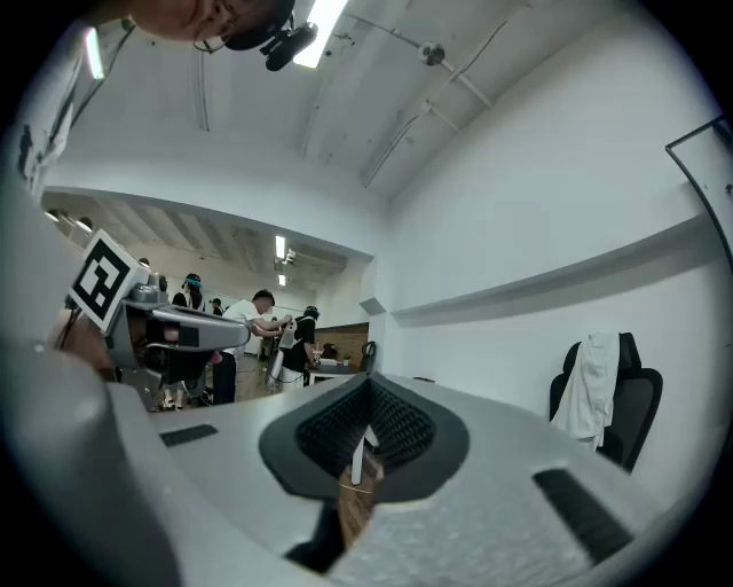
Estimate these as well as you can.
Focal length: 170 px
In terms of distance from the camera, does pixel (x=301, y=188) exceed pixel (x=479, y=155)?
Yes

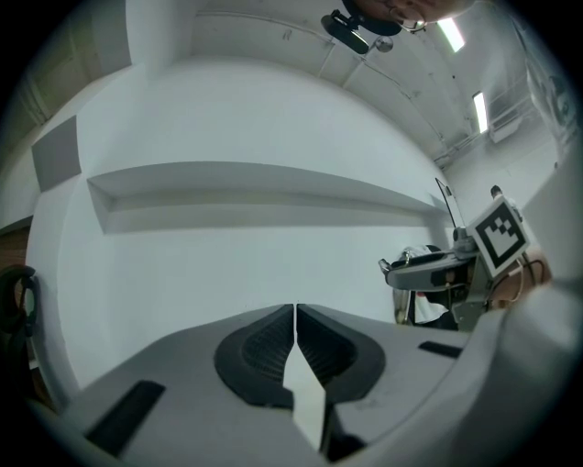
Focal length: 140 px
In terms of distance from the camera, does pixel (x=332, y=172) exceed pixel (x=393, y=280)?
Yes

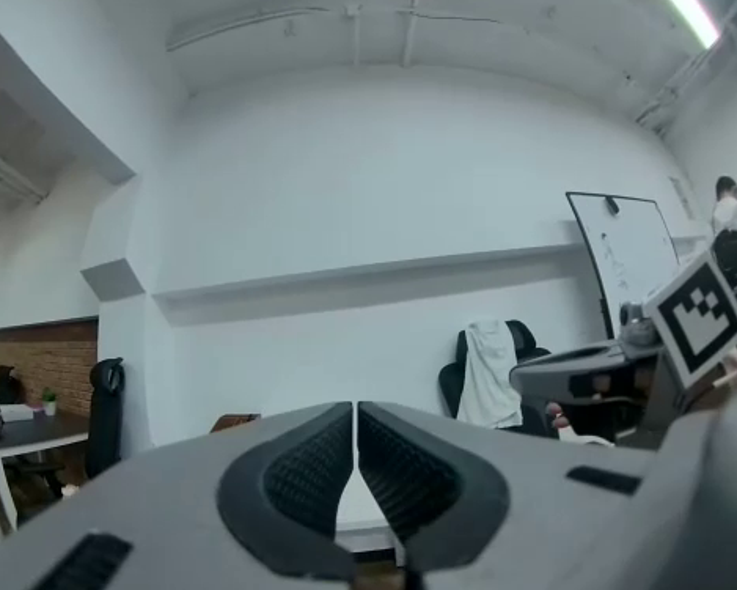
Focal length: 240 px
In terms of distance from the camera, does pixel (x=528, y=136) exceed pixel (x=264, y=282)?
Yes

